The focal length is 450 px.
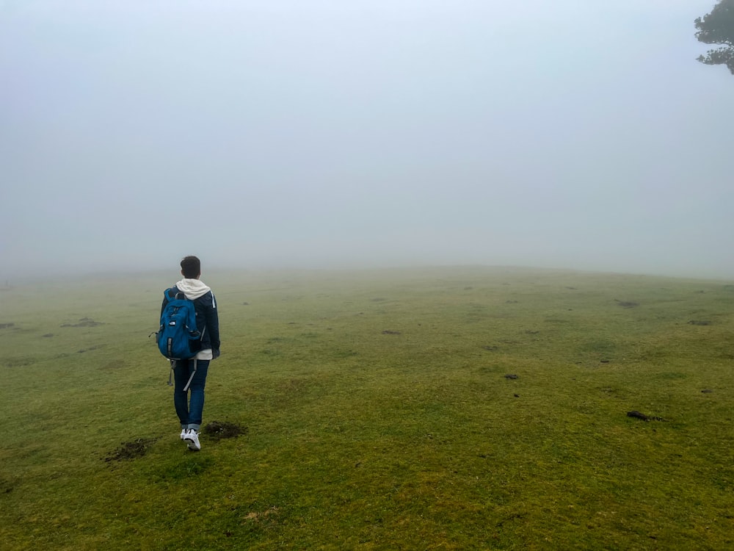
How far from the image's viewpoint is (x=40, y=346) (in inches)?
432

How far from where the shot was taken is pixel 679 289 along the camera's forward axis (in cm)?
1589

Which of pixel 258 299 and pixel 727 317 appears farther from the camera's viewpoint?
pixel 258 299

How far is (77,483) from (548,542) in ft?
13.2

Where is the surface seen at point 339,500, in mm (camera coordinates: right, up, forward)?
(-218, -1783, 3564)

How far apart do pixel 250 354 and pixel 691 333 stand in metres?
8.53

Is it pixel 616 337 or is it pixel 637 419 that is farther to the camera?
pixel 616 337

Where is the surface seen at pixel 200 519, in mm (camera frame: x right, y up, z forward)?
(-1280, -1865, 3447)

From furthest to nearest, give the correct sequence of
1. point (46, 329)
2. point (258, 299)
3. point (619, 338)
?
point (258, 299) → point (46, 329) → point (619, 338)

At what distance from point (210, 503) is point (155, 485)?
0.70 m

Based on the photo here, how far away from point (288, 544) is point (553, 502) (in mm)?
1961

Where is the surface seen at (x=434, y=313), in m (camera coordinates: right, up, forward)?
(2.00, -1.11, 13.26)

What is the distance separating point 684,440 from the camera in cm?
436

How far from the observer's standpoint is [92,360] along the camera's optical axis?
9.31 m

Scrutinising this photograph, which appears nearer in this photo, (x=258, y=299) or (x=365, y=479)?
(x=365, y=479)

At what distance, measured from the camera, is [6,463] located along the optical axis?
4652mm

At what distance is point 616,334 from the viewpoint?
9234 millimetres

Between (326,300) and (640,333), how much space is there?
37.7 ft

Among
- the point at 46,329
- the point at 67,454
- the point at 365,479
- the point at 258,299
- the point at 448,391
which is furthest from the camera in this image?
the point at 258,299

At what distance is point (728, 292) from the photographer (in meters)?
14.2

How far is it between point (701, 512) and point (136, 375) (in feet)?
26.0

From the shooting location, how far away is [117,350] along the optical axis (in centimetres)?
1013

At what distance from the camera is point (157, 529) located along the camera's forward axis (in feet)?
11.0
